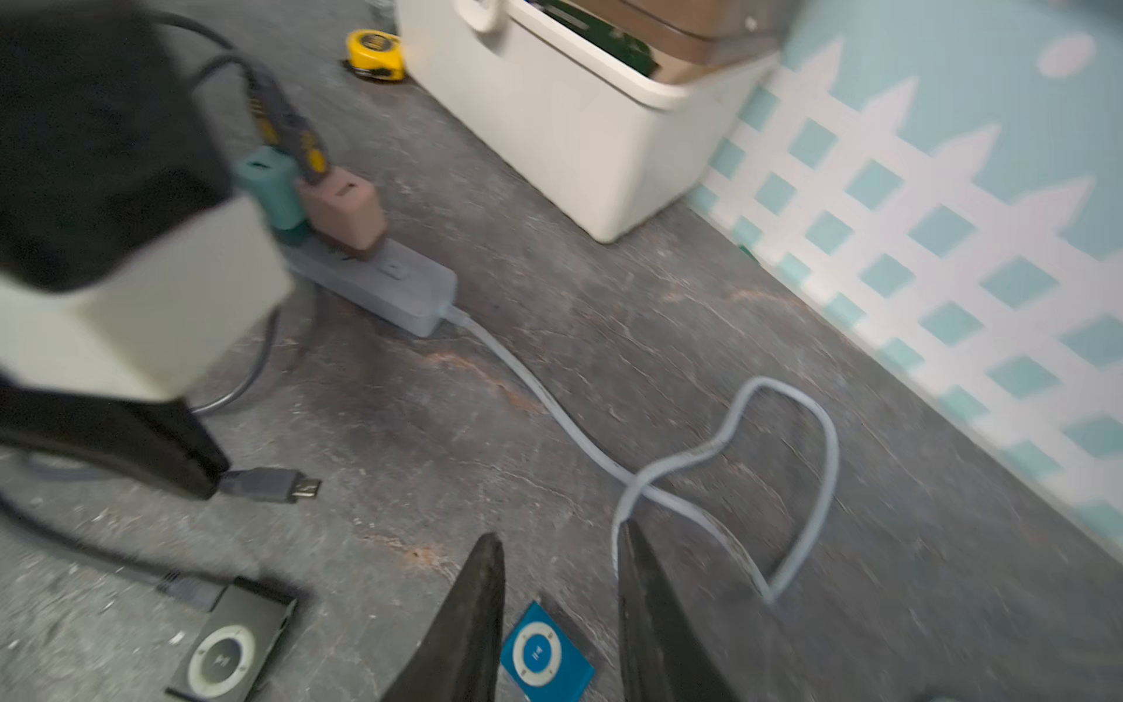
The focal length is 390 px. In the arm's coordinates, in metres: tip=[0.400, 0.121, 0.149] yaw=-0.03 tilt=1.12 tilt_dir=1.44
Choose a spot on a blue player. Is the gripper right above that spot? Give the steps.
Blue player: pixel (544, 660)
Where the gripper would land: (497, 611)
Error right in the picture ≈ 0.023 m
Error up in the picture ≈ -0.018 m
Picture right, in the arm's axes = (cos(yaw), sin(yaw)) = (cos(-0.03), sin(-0.03)) = (1.000, -0.030)
Picture up, in the arm's axes = (-sin(yaw), cos(yaw)) = (0.030, 1.000)
Move = error right × picture right + error up × picture up = 0.023 × (1.000, -0.030) + (-0.018) × (0.030, 1.000) = (0.022, -0.019) m
Target = tip + move = (0.400, 0.121) + (0.022, -0.019) = (0.422, 0.102) m
Length of the move = √(0.022² + (-0.019)²) = 0.029 m
Lined up (within 0.02 m)? 0.029 ≥ 0.02, so no
